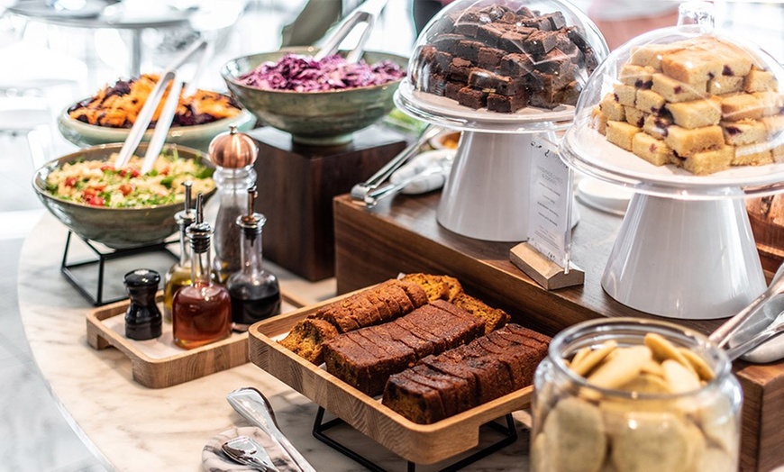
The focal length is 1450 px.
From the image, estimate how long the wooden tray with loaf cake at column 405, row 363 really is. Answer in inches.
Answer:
Along its longest axis, the wooden tray with loaf cake at column 405, row 363 measures 13.9in.
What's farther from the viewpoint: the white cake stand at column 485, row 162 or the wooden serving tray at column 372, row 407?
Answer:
Comparing the white cake stand at column 485, row 162 with the wooden serving tray at column 372, row 407, the object at greater depth is the white cake stand.
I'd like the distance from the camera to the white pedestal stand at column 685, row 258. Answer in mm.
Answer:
From the lens, the white pedestal stand at column 685, row 258 is about 1816mm away.
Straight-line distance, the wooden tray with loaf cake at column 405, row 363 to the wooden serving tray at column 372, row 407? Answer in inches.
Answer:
The real-world distance between the wooden tray with loaf cake at column 405, row 363 and the wooden serving tray at column 372, row 407 is approximately 4.6in.
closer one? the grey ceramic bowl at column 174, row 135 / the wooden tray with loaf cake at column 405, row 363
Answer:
Of the wooden tray with loaf cake at column 405, row 363 and the grey ceramic bowl at column 174, row 135, the one nearer the lens is the wooden tray with loaf cake.
